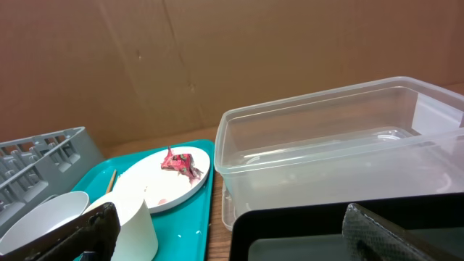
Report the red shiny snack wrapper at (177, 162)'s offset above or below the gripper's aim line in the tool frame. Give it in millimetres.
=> down: 161 mm
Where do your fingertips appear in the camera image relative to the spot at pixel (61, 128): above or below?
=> below
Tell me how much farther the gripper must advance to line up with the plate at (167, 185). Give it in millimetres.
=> approx. 282 mm
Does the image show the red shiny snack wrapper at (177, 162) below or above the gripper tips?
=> above
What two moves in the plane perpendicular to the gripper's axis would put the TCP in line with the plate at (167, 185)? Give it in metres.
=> left: 0.118 m / down: 0.206 m
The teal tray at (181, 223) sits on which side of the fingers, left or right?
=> left
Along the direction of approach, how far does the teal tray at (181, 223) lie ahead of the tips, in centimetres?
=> approx. 18.6 cm
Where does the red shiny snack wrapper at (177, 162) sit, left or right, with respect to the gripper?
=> left
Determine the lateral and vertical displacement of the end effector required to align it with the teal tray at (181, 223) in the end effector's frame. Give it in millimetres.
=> left: 73 mm / down: 200 mm
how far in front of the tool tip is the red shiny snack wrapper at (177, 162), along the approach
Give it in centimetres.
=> approx. 29.0 cm
